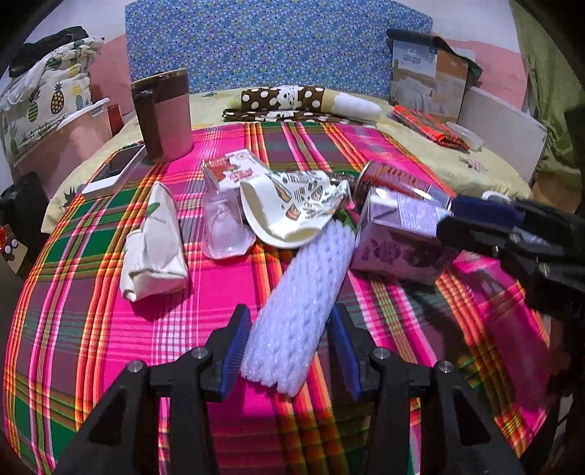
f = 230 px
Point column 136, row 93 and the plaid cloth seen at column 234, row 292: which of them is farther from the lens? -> Point column 136, row 93 is the more distant one.
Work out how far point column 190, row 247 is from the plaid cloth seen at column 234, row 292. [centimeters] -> The distance is about 5.8 centimeters.
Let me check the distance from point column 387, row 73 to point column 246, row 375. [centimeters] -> Roughly 166.4 centimeters in a straight line.
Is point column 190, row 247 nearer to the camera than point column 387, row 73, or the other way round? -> point column 190, row 247
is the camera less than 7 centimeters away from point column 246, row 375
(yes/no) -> No
